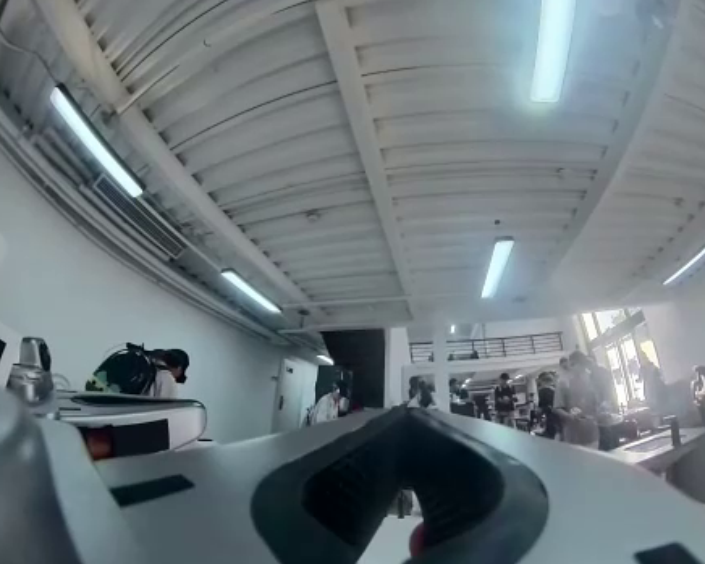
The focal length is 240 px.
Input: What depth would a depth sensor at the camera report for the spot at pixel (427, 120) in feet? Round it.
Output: 5
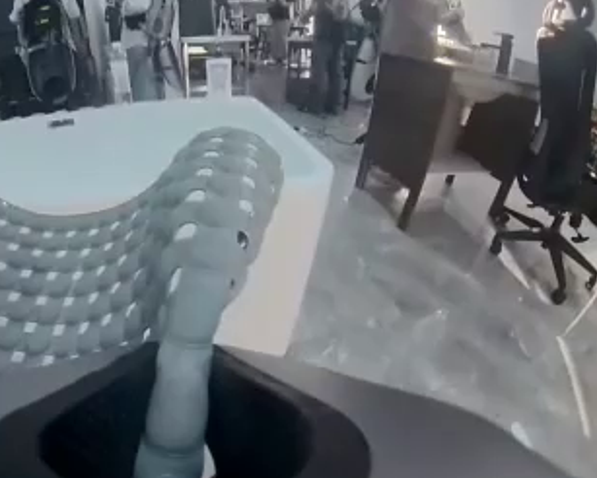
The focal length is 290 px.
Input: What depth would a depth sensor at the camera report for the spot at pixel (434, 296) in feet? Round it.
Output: 4
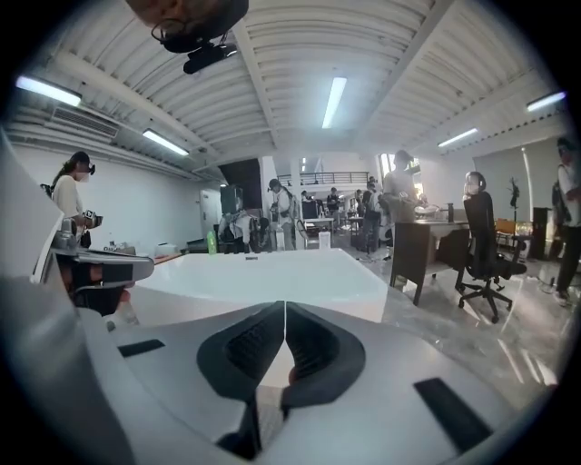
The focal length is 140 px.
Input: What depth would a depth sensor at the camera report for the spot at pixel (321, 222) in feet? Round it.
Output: 11
